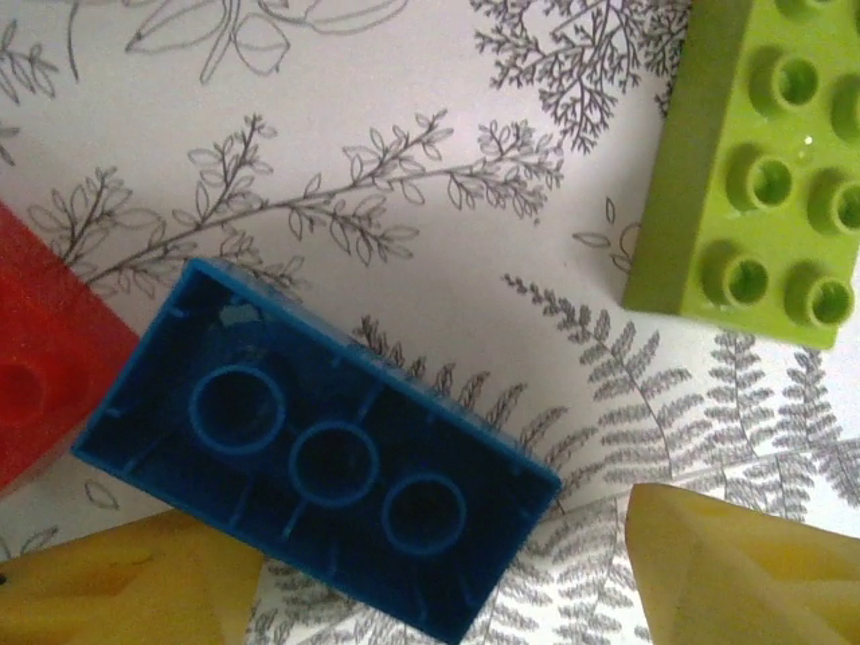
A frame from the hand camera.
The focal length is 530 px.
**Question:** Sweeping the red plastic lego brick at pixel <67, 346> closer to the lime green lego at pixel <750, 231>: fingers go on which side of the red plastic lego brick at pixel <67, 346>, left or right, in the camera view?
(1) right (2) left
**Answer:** 2

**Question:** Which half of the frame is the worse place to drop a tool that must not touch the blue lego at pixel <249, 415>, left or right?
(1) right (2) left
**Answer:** 2

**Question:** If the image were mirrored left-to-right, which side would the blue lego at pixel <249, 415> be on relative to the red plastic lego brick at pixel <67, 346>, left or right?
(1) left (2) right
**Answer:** 1

